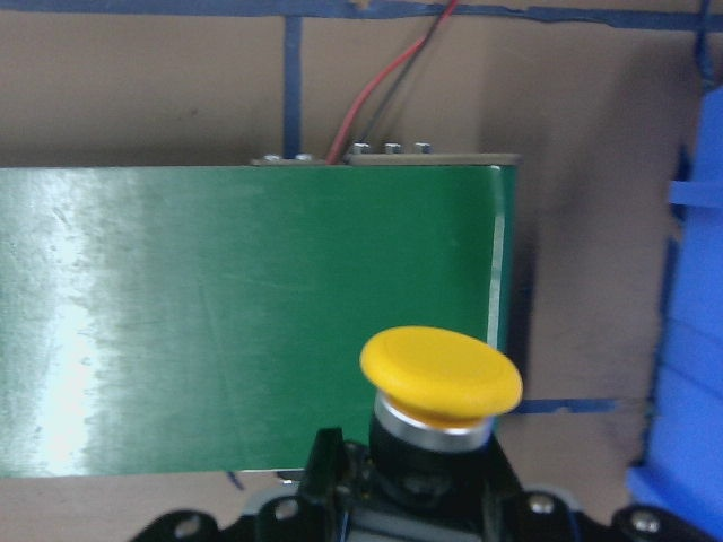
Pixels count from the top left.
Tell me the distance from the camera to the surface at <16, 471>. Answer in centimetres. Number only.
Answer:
26.0
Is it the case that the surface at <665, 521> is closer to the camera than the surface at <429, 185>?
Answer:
yes
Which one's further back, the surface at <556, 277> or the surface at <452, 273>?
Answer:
surface at <556, 277>
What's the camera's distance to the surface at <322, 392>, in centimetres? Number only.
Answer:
26.3
